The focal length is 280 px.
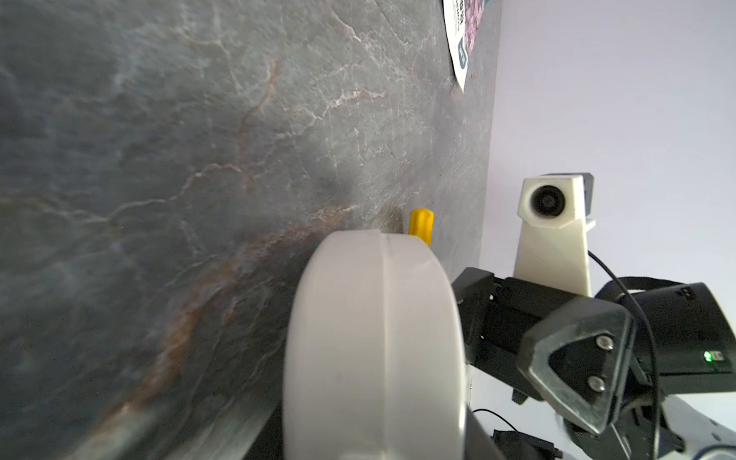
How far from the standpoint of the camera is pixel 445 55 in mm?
265

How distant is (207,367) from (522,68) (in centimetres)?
67.2

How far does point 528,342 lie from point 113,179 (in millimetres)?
159

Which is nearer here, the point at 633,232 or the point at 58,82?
the point at 58,82

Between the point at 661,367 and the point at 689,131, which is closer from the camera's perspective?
the point at 661,367

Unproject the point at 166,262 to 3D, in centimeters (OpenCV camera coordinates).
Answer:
(-5.5, 0.8, 7.5)

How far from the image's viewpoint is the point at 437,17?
23.6cm

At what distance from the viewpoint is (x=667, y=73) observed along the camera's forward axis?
1.548 feet

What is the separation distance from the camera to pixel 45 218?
0.055 metres

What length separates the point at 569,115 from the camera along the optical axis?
1.738 feet

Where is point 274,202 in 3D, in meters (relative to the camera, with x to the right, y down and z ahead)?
(-0.035, -0.010, 0.105)

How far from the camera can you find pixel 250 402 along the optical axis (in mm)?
104

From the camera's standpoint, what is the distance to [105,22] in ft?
0.198

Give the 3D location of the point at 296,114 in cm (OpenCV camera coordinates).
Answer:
(-2.8, -4.3, 11.1)

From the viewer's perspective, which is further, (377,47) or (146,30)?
(377,47)

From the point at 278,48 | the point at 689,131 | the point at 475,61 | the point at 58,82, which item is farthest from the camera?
the point at 689,131

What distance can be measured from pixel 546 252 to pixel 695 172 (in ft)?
1.690

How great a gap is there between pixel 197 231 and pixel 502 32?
2.228ft

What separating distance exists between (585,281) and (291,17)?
204mm

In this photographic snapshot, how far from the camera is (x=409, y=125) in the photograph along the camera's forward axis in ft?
0.683

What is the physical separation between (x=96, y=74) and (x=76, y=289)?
0.144ft

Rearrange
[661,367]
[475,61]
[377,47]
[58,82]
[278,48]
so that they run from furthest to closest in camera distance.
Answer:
[475,61] → [661,367] → [377,47] → [278,48] → [58,82]

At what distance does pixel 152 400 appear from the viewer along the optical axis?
0.075 meters
